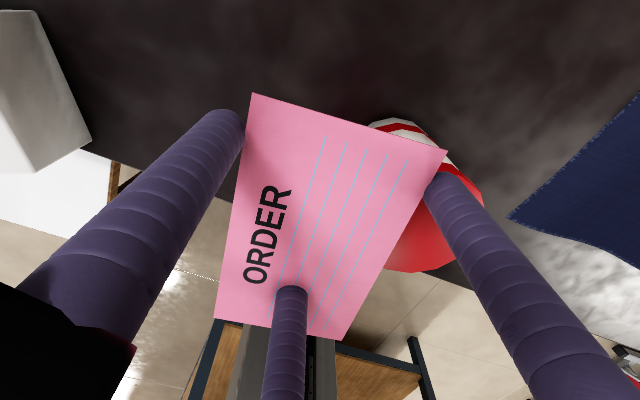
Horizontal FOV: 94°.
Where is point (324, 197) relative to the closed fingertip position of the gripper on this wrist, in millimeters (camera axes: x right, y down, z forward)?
(2, -3, -14)

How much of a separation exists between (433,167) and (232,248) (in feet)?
0.315

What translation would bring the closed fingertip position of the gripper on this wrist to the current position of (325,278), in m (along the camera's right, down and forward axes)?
(0.003, 0.037, 0.011)

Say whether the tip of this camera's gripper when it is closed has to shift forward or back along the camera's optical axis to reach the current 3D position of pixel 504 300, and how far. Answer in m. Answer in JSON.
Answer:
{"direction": "back", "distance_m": 0.068}

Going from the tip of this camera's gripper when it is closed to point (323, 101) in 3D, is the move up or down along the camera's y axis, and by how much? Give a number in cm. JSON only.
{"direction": "up", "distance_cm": 7.7}

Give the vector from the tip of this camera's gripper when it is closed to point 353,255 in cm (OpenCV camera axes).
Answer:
(1.6, 2.4, 0.3)

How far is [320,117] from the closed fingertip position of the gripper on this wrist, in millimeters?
46

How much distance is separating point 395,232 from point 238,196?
7.1 centimetres

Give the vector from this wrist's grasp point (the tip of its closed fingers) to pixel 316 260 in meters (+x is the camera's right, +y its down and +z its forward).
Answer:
(-0.002, 0.027, 0.005)

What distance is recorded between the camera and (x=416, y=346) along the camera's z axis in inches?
71.15

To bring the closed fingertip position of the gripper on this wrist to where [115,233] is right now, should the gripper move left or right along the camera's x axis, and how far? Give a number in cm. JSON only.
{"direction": "left", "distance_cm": 3.3}

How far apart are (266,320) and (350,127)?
0.391 ft

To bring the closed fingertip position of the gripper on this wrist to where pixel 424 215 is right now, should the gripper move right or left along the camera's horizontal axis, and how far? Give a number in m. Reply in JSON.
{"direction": "right", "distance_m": 0.059}

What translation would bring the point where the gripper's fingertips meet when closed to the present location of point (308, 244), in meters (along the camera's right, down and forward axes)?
(-0.006, 0.018, -0.001)

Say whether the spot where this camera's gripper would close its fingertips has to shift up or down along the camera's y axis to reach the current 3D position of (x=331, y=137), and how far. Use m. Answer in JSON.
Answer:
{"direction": "up", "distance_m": 0.026}

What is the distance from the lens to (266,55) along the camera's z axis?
21.2cm

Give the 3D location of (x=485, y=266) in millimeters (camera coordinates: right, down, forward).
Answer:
(45, 18, 82)

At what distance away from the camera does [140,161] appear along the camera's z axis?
254mm

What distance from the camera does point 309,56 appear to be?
0.212 m

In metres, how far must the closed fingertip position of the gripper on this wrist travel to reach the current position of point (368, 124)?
0.122
